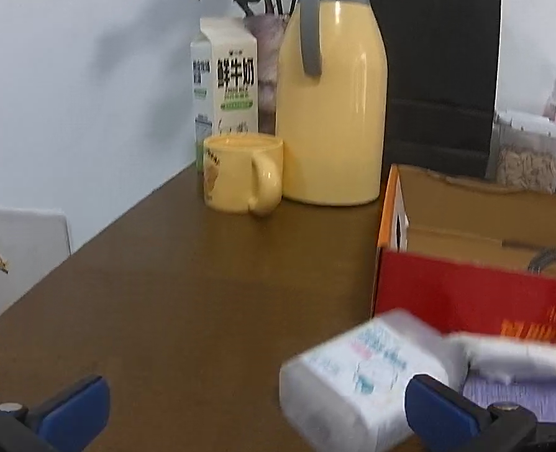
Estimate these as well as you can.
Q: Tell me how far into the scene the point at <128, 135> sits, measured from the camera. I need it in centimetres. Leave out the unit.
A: 87.8
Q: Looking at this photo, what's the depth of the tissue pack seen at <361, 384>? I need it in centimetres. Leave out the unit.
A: 21.0
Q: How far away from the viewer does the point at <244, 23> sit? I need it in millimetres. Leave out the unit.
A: 646
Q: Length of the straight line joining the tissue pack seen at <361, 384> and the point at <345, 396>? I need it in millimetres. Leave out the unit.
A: 11
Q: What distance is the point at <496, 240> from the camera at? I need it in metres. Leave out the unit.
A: 0.481
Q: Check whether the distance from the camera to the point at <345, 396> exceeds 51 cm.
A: No.
